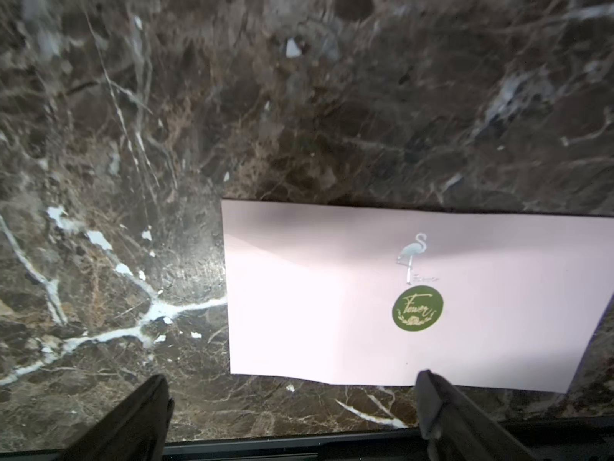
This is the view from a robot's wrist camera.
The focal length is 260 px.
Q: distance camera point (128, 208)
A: approx. 137 mm
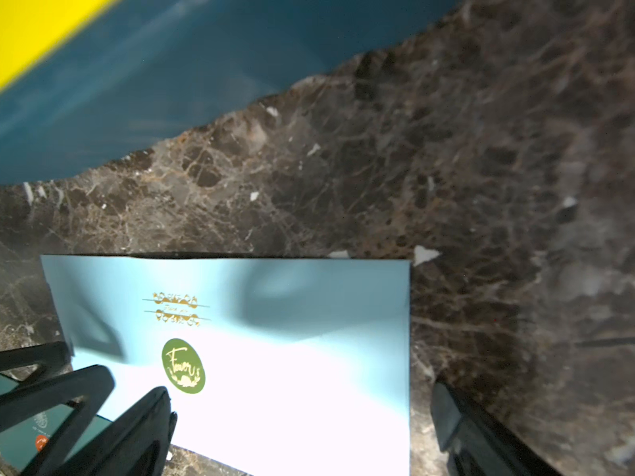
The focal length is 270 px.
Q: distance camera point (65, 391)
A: approx. 115 mm
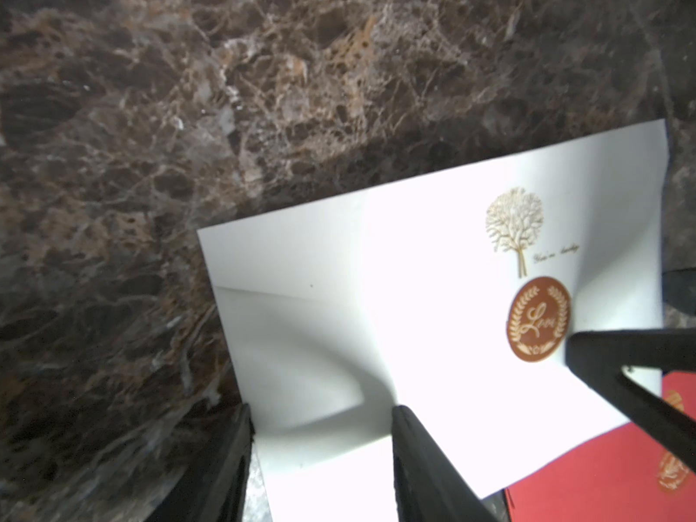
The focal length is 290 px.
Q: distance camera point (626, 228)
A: approx. 143 mm
